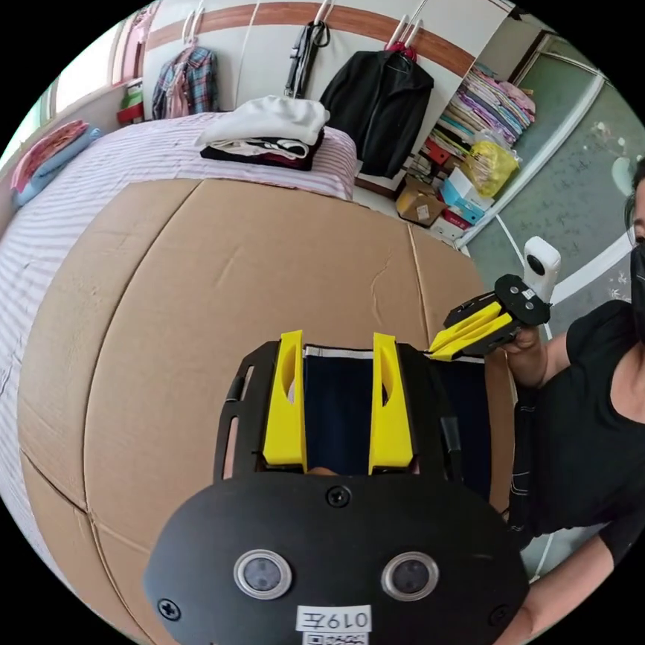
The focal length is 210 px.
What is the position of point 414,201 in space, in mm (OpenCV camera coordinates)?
(1119, -1536, 2225)

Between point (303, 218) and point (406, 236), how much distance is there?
372 mm

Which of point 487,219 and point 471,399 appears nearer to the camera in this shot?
point 471,399

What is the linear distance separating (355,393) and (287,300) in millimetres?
247

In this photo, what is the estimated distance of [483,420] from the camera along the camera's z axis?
420mm

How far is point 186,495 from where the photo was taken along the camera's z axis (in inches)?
10.27

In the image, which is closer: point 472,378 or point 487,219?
point 472,378

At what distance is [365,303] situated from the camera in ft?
1.655

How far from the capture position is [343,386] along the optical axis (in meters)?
0.382

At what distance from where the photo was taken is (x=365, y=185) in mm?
2518

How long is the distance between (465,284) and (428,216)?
7.634 feet

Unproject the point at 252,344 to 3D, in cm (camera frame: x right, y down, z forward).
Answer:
(-14.2, 4.2, 40.8)

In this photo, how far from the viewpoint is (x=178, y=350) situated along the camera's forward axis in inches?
14.85

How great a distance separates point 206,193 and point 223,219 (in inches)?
7.17

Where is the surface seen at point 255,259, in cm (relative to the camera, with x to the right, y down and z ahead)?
(-16.9, -16.0, 50.3)

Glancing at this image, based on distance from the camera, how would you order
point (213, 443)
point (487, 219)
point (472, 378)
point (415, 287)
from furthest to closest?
point (487, 219) → point (415, 287) → point (472, 378) → point (213, 443)

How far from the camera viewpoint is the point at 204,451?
309mm

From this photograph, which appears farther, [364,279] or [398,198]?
[398,198]

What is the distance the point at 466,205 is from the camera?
210.0 cm

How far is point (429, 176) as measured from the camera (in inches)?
98.16

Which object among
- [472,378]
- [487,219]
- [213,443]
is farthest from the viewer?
[487,219]

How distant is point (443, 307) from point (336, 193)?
56.4 cm

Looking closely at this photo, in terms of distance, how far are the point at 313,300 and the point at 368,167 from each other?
249.1cm
